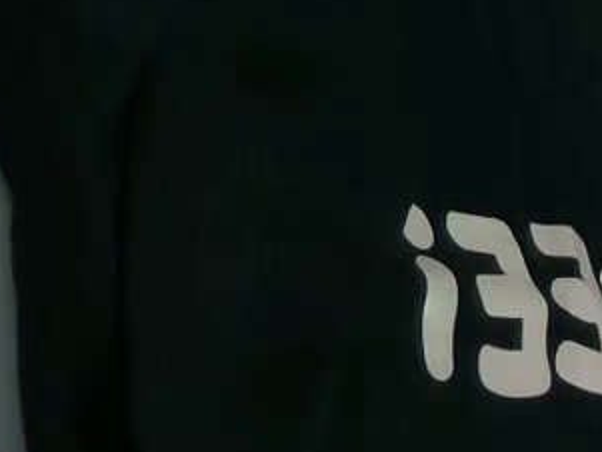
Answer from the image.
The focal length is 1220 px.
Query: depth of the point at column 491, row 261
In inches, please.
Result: 13.3 inches
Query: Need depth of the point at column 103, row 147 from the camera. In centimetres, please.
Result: 22.9 centimetres
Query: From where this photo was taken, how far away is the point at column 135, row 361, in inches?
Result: 8.5 inches
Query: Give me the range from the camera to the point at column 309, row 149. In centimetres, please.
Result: 29.0 centimetres
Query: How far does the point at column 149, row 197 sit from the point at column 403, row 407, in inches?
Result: 3.4 inches
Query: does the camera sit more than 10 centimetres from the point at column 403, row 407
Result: yes
